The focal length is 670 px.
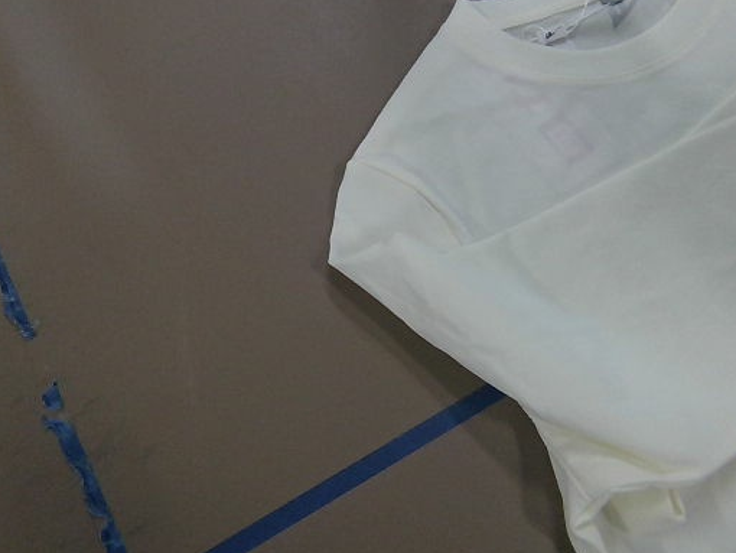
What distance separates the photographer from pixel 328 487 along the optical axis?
12.79 inches

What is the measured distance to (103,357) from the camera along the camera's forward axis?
34.2 cm

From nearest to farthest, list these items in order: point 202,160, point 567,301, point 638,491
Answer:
point 638,491, point 567,301, point 202,160

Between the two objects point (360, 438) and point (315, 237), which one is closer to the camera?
point (360, 438)

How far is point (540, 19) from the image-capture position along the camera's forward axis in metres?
0.410

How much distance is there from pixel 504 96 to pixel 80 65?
25.5 centimetres

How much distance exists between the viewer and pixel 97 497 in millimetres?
321

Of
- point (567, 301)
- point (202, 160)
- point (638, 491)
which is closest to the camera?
point (638, 491)

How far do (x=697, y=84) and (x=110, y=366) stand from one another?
366 mm

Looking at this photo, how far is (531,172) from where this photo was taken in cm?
37.8

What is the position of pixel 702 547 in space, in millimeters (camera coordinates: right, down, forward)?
(154, 125, 320)

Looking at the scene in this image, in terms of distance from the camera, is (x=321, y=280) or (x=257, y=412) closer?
(x=257, y=412)

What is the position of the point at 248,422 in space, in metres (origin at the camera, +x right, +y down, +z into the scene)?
(-0.059, 0.073, 0.334)

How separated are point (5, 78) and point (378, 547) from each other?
0.342 metres

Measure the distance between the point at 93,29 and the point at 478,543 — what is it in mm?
366

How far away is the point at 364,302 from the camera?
354 millimetres

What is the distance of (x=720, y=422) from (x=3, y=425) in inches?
13.77

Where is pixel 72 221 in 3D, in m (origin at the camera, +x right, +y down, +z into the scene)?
(-0.164, -0.030, 0.365)

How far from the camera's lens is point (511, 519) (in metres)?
0.323

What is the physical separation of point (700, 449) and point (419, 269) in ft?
0.508

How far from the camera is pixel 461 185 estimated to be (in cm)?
37.4

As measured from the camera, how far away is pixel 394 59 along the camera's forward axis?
402mm
